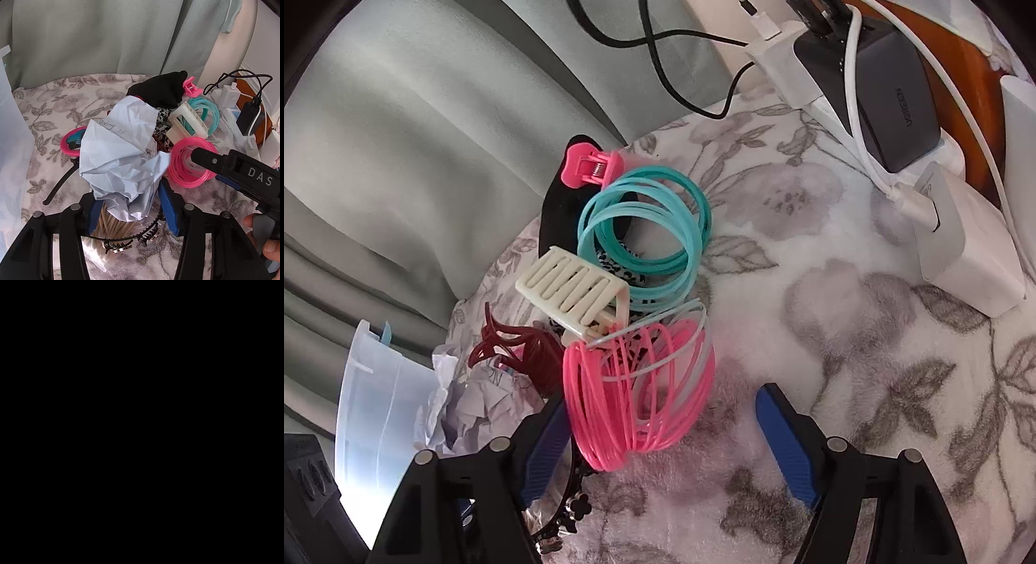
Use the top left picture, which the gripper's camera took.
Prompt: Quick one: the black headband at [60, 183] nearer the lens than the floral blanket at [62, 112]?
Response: yes

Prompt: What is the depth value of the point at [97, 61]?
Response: Approximately 10.4 inches.

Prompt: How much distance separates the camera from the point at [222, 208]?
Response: 5.9 inches or so.

